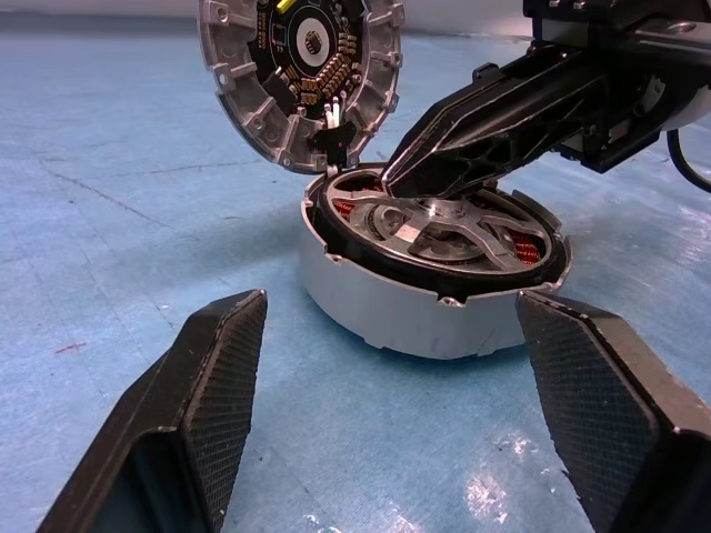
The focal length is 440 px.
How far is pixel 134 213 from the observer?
19.4 cm

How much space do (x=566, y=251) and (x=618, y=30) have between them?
6.9 centimetres

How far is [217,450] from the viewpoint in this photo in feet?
0.237

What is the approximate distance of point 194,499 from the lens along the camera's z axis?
66 mm

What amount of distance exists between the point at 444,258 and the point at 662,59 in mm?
83

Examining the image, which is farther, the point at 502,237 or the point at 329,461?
the point at 502,237

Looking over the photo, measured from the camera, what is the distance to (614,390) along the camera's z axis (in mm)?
68

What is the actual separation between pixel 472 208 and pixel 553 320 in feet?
0.268

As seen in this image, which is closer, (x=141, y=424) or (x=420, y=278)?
(x=141, y=424)

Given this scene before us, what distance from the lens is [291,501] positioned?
0.105 m

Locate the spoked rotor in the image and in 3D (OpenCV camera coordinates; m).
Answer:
[444,229], at (0.031, -0.014, 0.151)

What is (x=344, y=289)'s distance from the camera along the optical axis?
13.3 cm

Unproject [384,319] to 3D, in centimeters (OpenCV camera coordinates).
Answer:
(0.9, 1.5, 13.1)

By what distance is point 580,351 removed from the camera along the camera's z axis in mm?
78

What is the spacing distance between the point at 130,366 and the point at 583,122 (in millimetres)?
158

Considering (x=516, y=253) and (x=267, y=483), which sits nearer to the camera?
(x=267, y=483)

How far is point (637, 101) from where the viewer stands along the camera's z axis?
5.56 inches

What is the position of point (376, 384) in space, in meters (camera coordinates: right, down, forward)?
(0.007, 0.036, 0.136)
